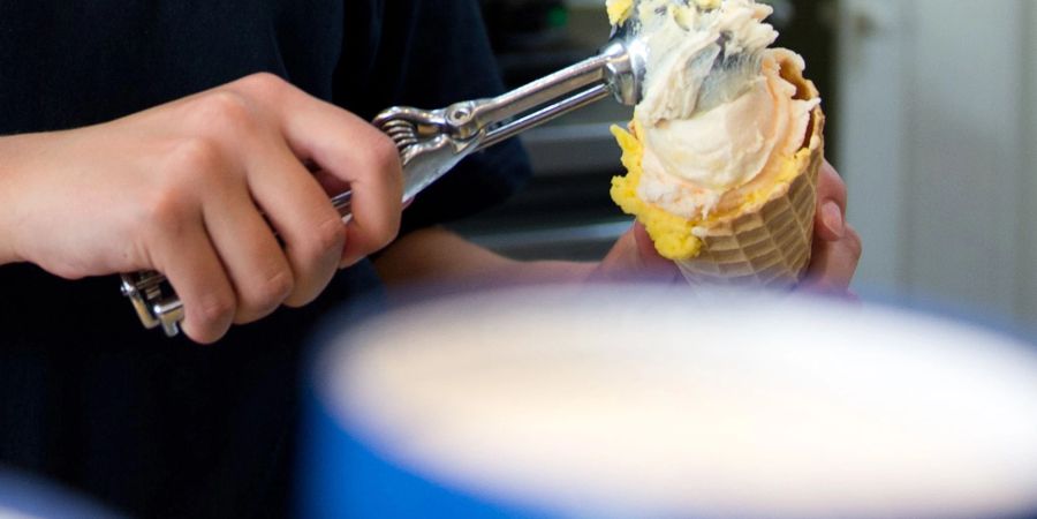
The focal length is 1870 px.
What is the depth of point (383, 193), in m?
0.573
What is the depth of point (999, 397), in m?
0.418
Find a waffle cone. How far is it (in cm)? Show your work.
Position in the image: (767, 224)
Edge pixels: (731, 284), (823, 113)
Apparent size = sqrt((823 - 731)^2 + (284 - 113)^2) = 194 px
Real size ≈ 6.9 cm
Depth = focal length * real size / apparent size = 1870 * 6.9 / 194 = 66.5 cm
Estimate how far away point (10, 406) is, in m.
0.698
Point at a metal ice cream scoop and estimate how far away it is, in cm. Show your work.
Position in the image: (454, 142)
Edge pixels: (131, 299), (643, 45)
Apparent size = sqrt((643 - 131)^2 + (299 - 45)^2) = 572 px
Real size ≈ 18.4 cm
Depth = focal length * real size / apparent size = 1870 * 18.4 / 572 = 60.2 cm
